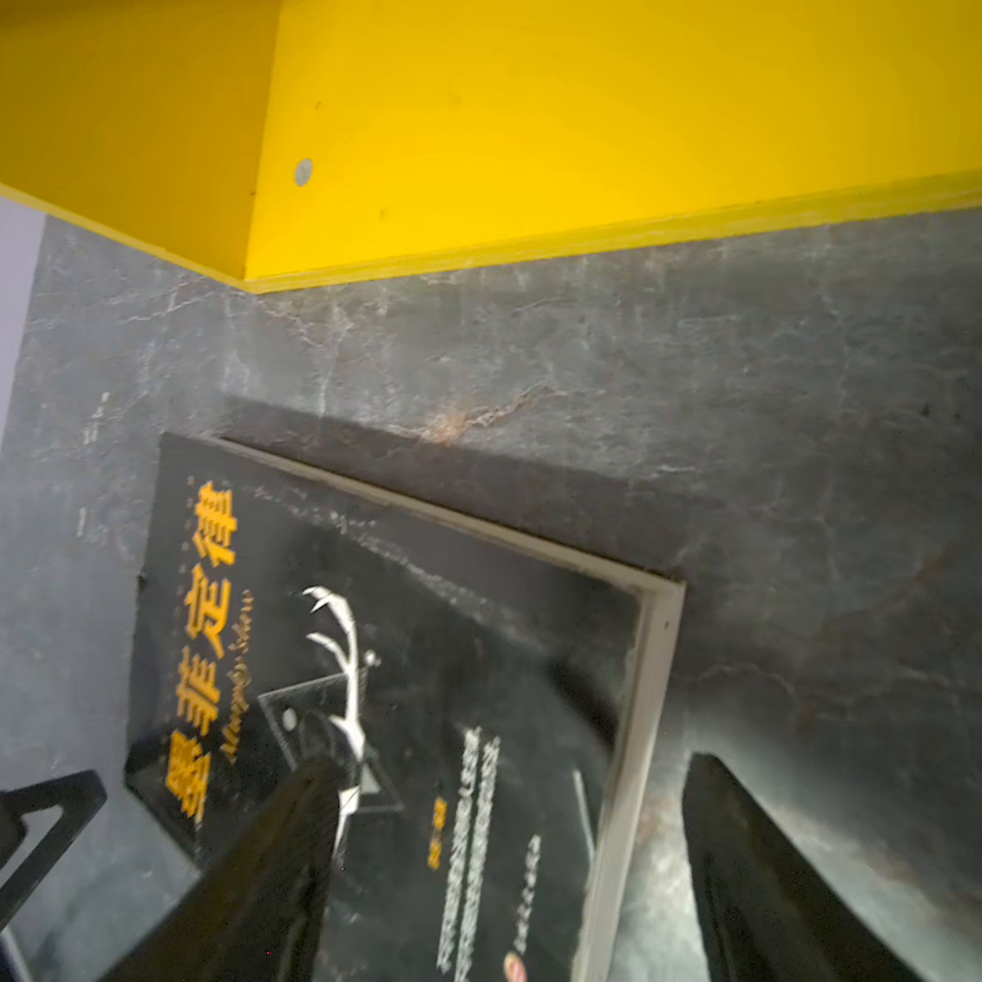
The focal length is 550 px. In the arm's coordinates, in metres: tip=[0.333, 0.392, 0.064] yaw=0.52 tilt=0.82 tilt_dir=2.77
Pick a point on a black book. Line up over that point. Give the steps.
Black book: pixel (355, 625)
Going straight down, the gripper lands at: (573, 743)
Gap right in the image ≈ -0.070 m
Gap up in the image ≈ 0.019 m
Image right, in the arm's axes = (cos(yaw), sin(yaw)) = (cos(0.52), sin(0.52)) = (0.868, 0.497)
Image up, in the arm's axes = (-sin(yaw), cos(yaw)) = (-0.497, 0.868)
Move = gap right · image right + gap up · image up = -0.070 · (0.868, 0.497) + 0.019 · (-0.497, 0.868) = (-0.070, -0.018) m
Goal = tip + move = (0.333, 0.392) + (-0.070, -0.018) = (0.263, 0.374) m
Distance to move = √((-0.070)² + (-0.018)²) = 0.072 m
Lined up before the move (within 0.02 m)? 0.072 ≥ 0.02, so no
